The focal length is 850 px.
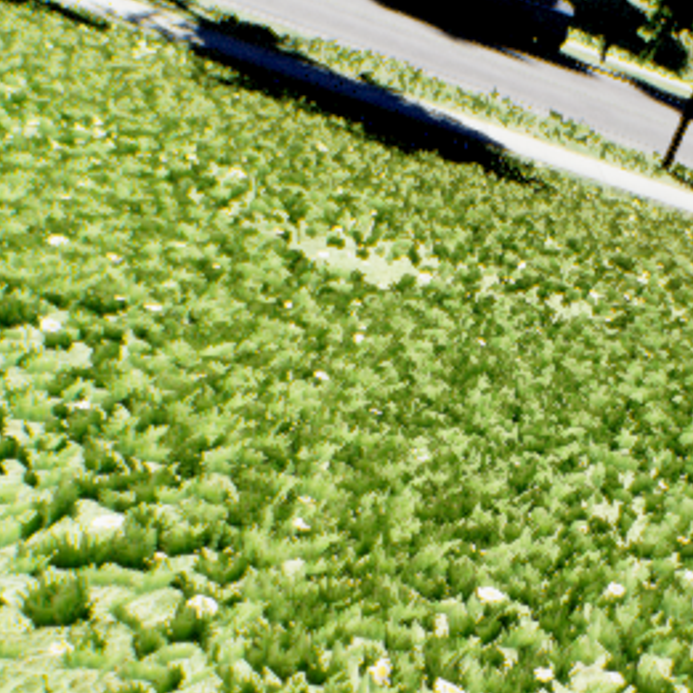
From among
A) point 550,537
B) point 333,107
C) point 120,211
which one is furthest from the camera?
point 333,107

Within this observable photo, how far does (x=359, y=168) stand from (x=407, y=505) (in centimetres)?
551

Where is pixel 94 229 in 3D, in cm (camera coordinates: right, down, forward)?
(-112, -52, 440)

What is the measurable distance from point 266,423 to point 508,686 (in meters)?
1.28

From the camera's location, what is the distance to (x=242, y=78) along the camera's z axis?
10.7 m

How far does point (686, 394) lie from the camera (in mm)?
4417

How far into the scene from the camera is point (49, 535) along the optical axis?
235 centimetres

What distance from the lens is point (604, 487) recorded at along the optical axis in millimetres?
3184

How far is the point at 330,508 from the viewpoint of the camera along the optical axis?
260 centimetres

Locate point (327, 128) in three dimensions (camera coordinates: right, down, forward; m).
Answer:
(-0.10, -2.25, 9.46)

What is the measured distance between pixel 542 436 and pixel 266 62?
9713mm

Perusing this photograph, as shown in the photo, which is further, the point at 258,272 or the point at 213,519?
the point at 258,272

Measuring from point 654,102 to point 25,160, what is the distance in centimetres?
1903

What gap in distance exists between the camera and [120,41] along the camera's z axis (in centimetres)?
1044

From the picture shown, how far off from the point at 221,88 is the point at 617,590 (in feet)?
26.4

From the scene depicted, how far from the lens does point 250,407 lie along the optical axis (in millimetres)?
3100

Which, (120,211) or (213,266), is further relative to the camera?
(120,211)

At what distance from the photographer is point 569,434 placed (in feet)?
11.5

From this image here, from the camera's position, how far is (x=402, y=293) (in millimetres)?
4752

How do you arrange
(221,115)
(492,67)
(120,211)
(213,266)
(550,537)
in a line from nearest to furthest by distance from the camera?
1. (550,537)
2. (213,266)
3. (120,211)
4. (221,115)
5. (492,67)

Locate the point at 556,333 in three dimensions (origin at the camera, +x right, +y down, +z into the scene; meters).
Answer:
(1.23, -0.07, 4.81)

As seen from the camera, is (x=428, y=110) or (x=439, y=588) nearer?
(x=439, y=588)

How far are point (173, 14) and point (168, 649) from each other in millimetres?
12159
